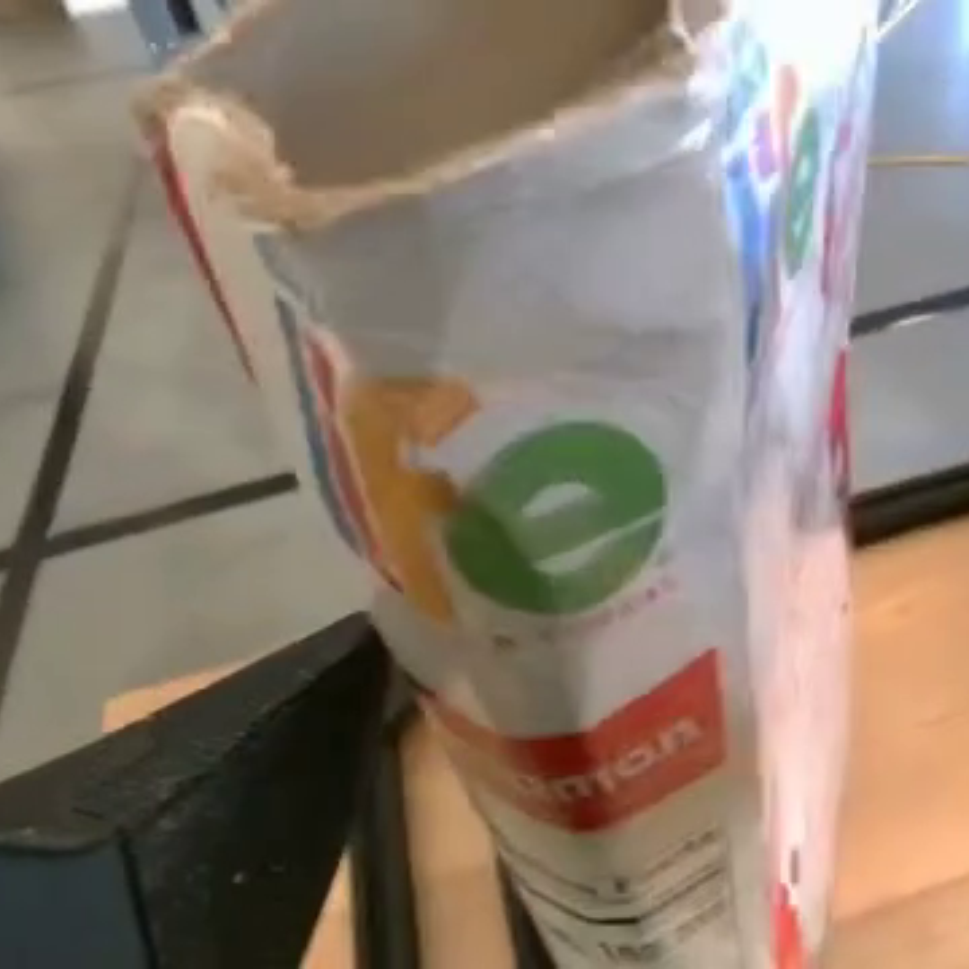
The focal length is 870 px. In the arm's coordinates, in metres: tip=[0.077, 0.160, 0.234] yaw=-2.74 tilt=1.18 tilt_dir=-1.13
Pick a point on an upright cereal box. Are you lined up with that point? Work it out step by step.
Upright cereal box: at (598, 485)
Going straight down, the gripper lands at: (685, 645)
Offset right in the image ~ -0.007 m
Offset up in the image ~ -0.009 m, after correcting for the viewing angle (in raw pixels, the point is above the landing spot)
Image right, in the arm's axes = (cos(yaw), sin(yaw)) = (cos(-2.74), sin(-2.74)) = (-0.920, -0.391)
Image up, in the arm's axes = (-sin(yaw), cos(yaw)) = (0.391, -0.920)
Move = offset right * image right + offset up * image up = -0.007 * (-0.920, -0.391) + (-0.009) * (0.391, -0.920) = (0.003, 0.011) m
Target = tip + move = (0.077, 0.160) + (0.003, 0.011) = (0.080, 0.171) m
Distance to move = sqrt(0.003**2 + 0.011**2) = 0.011 m
Lined up (within 0.02 m)? 0.011 < 0.02, so yes
